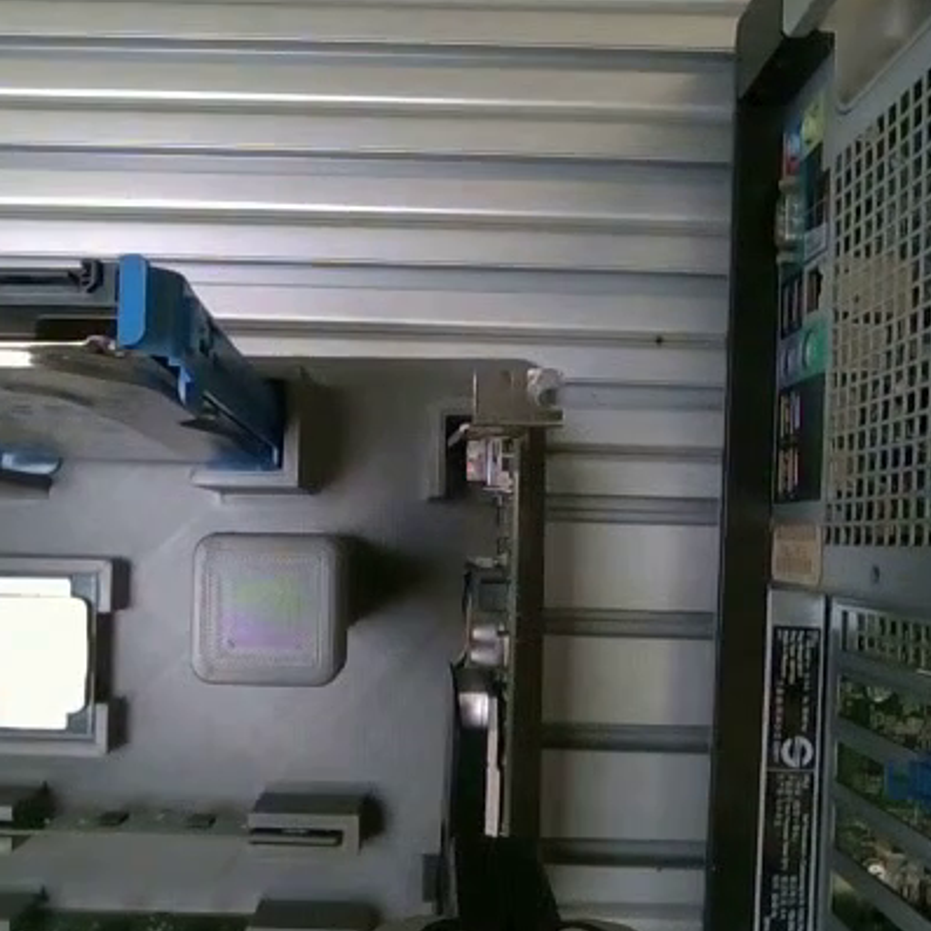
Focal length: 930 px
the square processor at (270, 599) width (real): 28 millimeters
